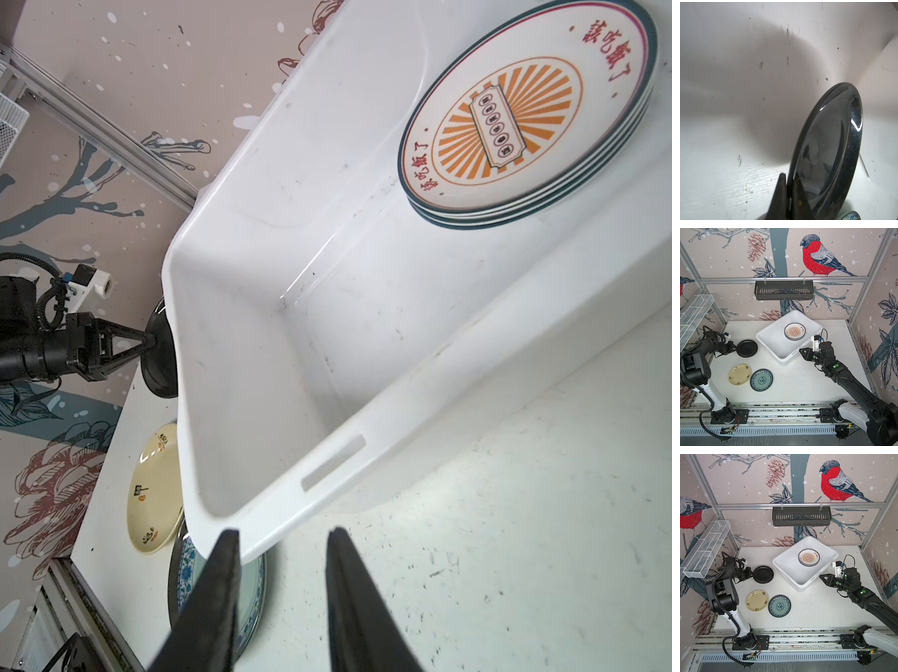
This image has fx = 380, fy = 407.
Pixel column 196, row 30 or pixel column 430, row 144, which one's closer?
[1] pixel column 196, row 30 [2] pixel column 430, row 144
2
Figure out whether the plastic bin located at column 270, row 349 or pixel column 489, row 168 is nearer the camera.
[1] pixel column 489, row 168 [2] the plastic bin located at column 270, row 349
1
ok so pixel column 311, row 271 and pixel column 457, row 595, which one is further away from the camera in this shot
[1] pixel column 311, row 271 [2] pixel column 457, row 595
1
